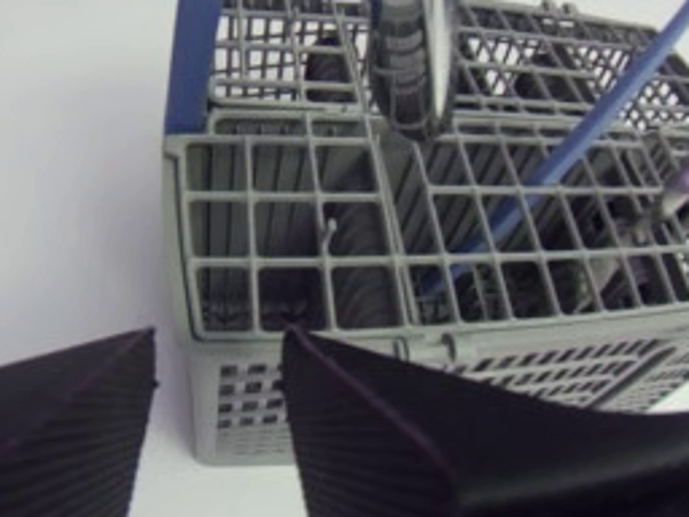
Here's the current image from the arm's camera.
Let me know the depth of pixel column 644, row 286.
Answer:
About 174 millimeters
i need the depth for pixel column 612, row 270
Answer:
About 169 millimeters
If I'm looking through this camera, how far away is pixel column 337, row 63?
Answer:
About 197 millimeters
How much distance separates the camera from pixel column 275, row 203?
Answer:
About 161 millimeters
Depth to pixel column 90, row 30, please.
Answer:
About 360 millimeters
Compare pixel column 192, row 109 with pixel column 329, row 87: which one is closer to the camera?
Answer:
Pixel column 192, row 109
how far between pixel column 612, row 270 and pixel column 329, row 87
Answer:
About 103 millimeters
